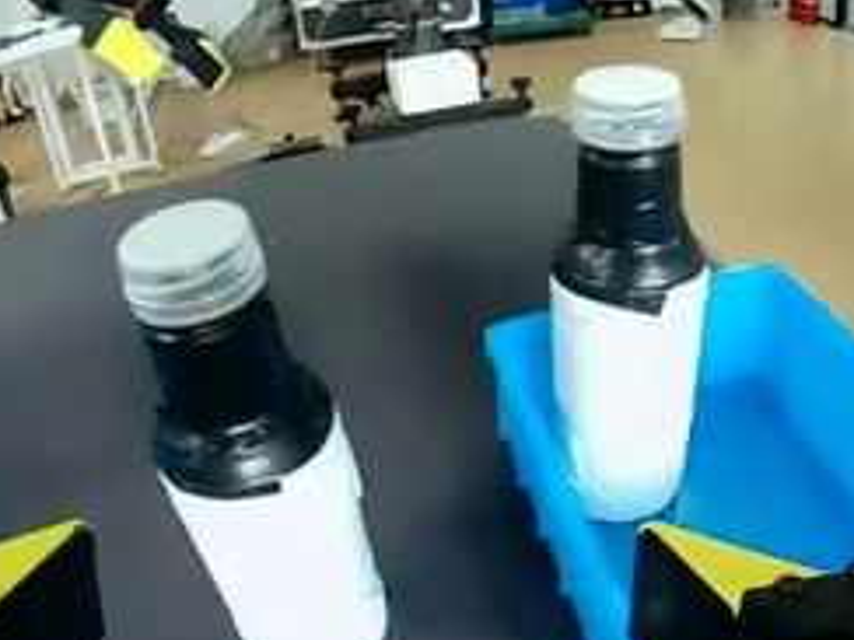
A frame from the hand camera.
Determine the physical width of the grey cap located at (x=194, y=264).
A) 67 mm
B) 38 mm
B
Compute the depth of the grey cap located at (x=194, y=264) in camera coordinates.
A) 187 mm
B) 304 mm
A
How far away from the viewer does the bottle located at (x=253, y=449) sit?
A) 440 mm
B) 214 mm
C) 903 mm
B
